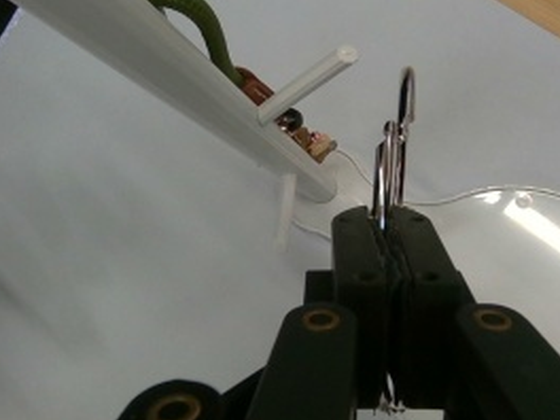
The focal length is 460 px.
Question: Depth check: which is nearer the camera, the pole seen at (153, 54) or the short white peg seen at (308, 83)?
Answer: the pole

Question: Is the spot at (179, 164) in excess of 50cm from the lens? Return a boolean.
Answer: false

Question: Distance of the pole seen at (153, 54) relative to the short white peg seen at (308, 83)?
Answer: 5.2cm

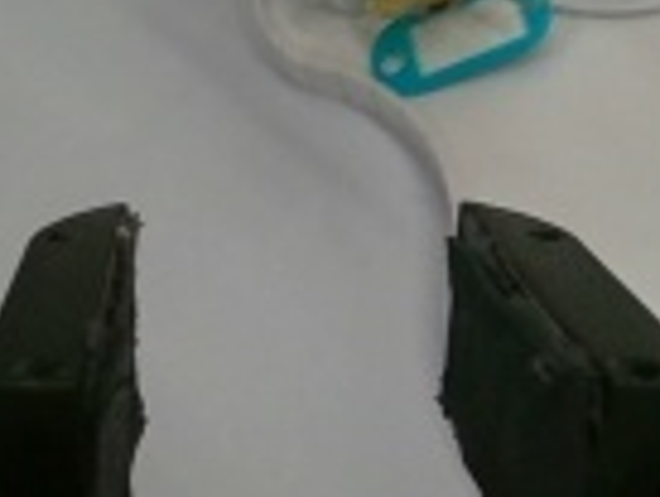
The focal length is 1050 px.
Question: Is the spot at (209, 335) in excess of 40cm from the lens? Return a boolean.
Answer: false

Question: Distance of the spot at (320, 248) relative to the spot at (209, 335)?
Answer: 3.8cm

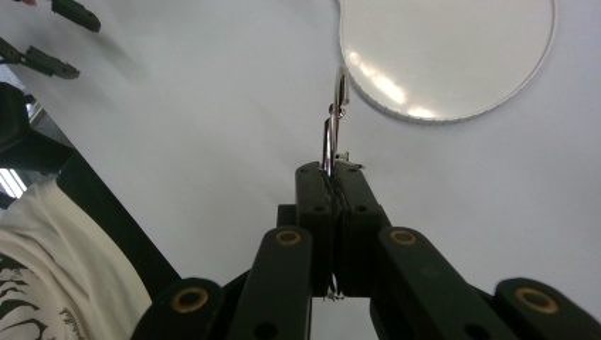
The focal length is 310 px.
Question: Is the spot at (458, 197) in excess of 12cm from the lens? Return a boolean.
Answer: true

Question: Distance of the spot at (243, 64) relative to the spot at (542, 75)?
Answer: 26.5cm

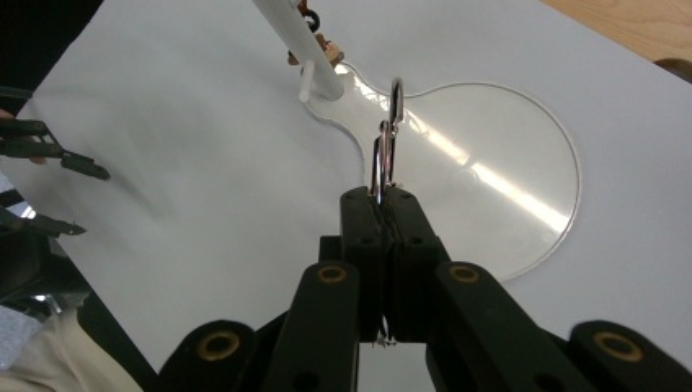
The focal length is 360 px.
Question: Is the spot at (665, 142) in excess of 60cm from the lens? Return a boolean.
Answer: false

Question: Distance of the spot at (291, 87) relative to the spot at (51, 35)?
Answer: 35.1cm

